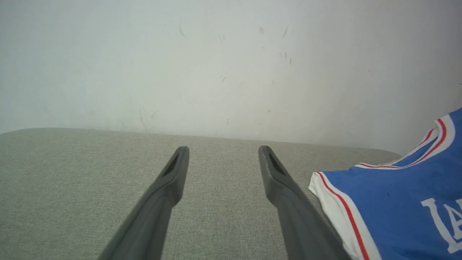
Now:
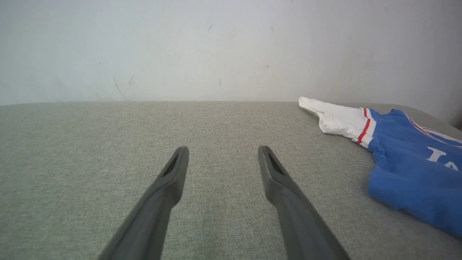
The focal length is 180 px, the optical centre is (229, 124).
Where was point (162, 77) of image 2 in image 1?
[180, 113]
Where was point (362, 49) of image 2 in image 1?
[351, 102]
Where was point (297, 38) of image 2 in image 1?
[295, 91]
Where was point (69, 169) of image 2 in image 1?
[113, 188]
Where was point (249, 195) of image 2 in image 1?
[247, 219]
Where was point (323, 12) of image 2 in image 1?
[316, 72]
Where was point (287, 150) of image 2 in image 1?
hidden
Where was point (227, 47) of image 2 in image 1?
[236, 94]
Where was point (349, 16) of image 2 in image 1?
[338, 76]
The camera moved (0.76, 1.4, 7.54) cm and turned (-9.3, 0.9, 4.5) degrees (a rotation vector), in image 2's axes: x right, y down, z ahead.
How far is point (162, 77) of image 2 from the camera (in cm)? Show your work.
Match in image 1: (180, 113)
Lens distortion: small
Corrected for the turn = (180, 113) rotated by (9.3, -0.9, -4.5) degrees = (174, 87)
Shift in x = 174 - 162 = 12 px
Pixels from centre = 174 - 229 = -55 px
Depth = (focal length * move right - pixels from centre * move ahead) / shift = (180 * 0.76 - (-55) * 7.54) / 12 = (136.8 - (-414.7)) / 12 = 551.5 / 12 = 46.0 cm
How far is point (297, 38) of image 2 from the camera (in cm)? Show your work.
Match in image 1: (295, 91)
Lens distortion: small
Corrected for the turn = (295, 91) rotated by (9.3, -0.9, -4.5) degrees = (291, 55)
Shift in y = 55 - 38 = 17 px
Pixels from centre = 55 - 124 = -69 px
Depth = (focal length * move down - pixels from centre * move ahead) / shift = (180 * 1.4 - (-69) * 7.54) / 17 = (252 - (-520.26)) / 17 = 772.26 / 17 = 45.4 cm
